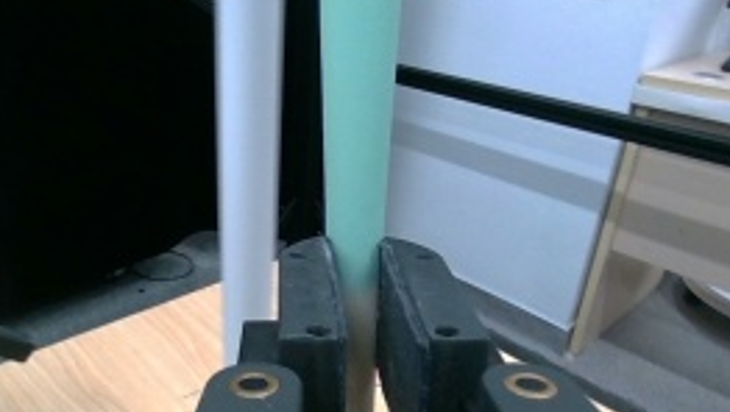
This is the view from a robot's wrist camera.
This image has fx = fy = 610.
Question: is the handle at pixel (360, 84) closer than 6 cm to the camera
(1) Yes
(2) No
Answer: (2) No

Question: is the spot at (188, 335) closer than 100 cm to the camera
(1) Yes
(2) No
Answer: (1) Yes

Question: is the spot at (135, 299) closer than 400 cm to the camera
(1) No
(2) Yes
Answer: (2) Yes

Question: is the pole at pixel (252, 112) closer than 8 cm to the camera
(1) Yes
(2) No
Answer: (2) No

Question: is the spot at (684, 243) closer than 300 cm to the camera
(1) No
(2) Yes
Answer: (2) Yes

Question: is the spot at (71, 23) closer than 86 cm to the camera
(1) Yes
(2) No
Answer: (2) No

